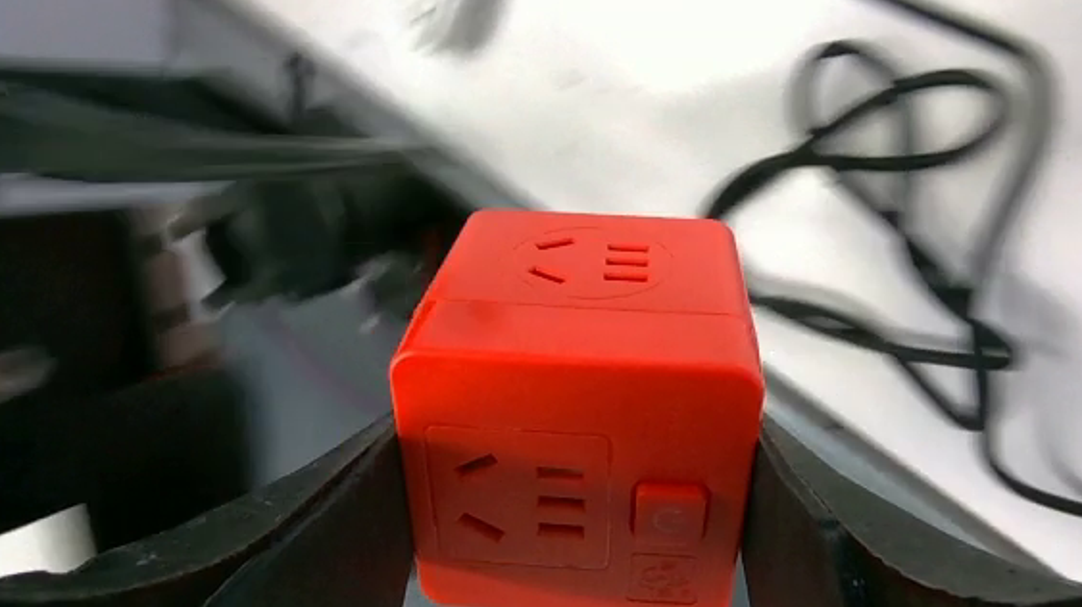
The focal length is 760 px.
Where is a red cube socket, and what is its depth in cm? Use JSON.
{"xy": [575, 377], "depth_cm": 11.6}
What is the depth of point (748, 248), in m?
0.410
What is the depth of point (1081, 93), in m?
0.302
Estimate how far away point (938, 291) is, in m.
0.329
